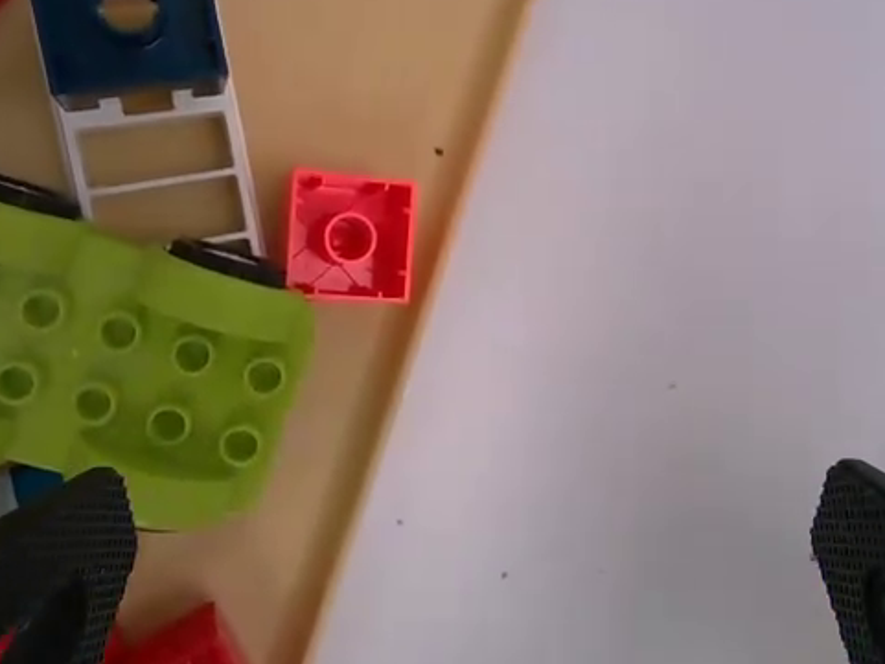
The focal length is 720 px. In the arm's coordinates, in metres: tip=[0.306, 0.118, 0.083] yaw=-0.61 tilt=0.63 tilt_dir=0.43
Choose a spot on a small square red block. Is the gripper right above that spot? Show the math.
Small square red block: at (348, 238)
Going straight down, the gripper lands at: (336, 398)
Error right in the picture ≈ 0.000 m
Error up in the picture ≈ 0.043 m
Picture right, in the arm's axes = (cos(yaw), sin(yaw)) = (cos(-0.61), sin(-0.61)) = (0.820, -0.573)
Picture up, in the arm's axes = (-sin(yaw), cos(yaw)) = (0.573, 0.820)
Move = error right × picture right + error up × picture up = 0.000 × (0.820, -0.573) + 0.043 × (0.573, 0.820) = (0.025, 0.035) m
Goal = tip + move = (0.306, 0.118) + (0.025, 0.035) = (0.331, 0.153) m
Distance to move = √(0.025² + 0.035²) = 0.043 m
Lined up (within 0.02 m)? 0.043 ≥ 0.02, so no
